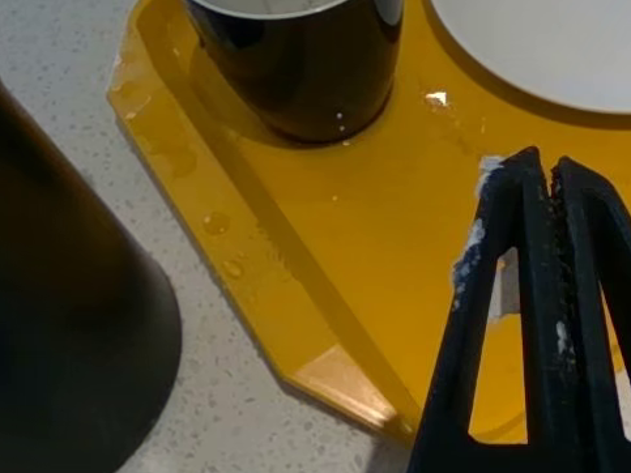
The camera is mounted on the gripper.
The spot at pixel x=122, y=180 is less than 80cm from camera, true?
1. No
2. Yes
2.
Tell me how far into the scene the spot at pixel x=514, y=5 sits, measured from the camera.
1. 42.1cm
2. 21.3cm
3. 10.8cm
1.
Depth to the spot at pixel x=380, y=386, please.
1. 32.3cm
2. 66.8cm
1.
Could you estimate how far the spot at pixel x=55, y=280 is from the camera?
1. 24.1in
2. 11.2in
2.
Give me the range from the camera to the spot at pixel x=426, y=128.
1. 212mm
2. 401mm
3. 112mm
2.
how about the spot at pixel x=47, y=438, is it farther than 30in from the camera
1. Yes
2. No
2.
